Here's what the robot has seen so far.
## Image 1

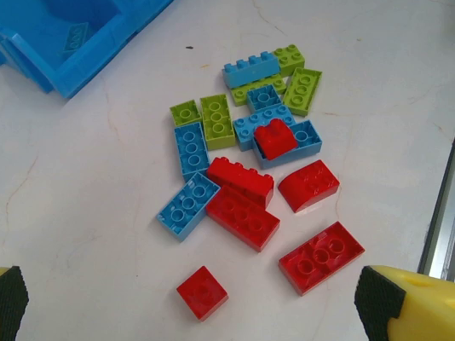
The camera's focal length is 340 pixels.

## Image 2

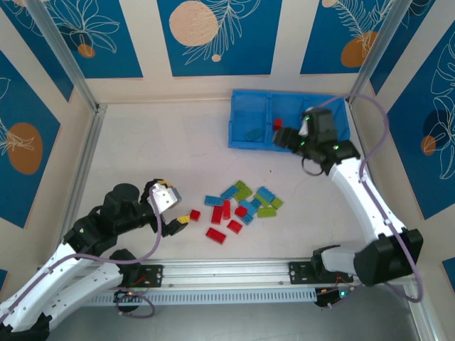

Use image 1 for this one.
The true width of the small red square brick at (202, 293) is 3.2 cm.
